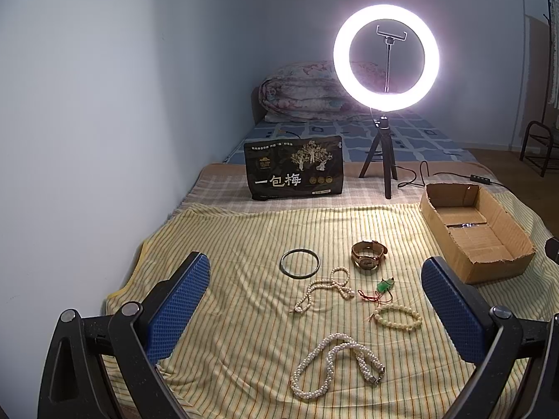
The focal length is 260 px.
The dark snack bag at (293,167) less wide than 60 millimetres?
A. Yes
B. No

B. No

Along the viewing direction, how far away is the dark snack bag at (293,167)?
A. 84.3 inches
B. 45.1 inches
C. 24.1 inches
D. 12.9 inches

C. 24.1 inches

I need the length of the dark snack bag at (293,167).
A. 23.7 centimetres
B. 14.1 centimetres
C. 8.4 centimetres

A. 23.7 centimetres

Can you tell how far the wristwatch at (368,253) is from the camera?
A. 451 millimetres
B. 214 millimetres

A. 451 millimetres

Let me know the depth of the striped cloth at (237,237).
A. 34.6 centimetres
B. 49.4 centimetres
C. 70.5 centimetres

B. 49.4 centimetres

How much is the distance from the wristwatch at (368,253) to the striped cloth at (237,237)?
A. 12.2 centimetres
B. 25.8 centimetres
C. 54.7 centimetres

B. 25.8 centimetres

